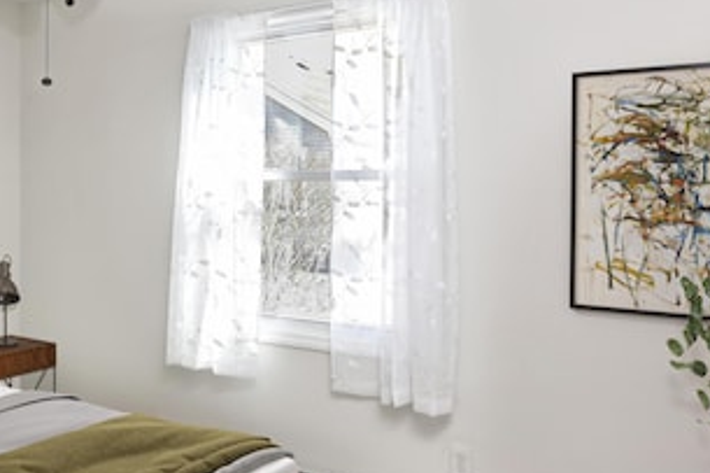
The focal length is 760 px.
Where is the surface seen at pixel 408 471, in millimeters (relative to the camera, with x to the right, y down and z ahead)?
(203, 985, 3400)

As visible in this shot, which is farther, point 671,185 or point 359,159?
point 359,159

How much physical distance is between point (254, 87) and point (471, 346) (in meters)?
1.54

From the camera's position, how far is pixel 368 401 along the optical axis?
3.46 metres

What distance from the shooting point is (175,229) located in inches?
149

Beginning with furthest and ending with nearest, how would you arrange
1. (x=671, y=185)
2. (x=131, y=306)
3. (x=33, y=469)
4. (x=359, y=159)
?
(x=131, y=306), (x=359, y=159), (x=671, y=185), (x=33, y=469)

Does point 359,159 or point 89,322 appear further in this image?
point 89,322

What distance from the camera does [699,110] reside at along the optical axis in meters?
2.81

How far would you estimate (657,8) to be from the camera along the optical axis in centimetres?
287

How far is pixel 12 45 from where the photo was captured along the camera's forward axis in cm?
438

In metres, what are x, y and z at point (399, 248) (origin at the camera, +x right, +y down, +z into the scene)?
(0.17, 0.04, 3.27)

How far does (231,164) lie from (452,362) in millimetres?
1356

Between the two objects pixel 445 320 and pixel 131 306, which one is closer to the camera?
pixel 445 320

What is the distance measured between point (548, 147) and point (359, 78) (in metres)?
0.84

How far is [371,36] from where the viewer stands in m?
3.31

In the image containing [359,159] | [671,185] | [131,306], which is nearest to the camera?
[671,185]

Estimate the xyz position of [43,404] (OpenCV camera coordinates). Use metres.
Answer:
(-1.32, 0.71, 3.12)

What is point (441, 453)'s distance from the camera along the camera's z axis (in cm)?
332

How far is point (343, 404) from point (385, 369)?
326mm

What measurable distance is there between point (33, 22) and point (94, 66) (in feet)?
2.05

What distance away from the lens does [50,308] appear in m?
4.40

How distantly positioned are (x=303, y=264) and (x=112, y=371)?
1.37m

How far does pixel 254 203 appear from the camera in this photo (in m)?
3.64
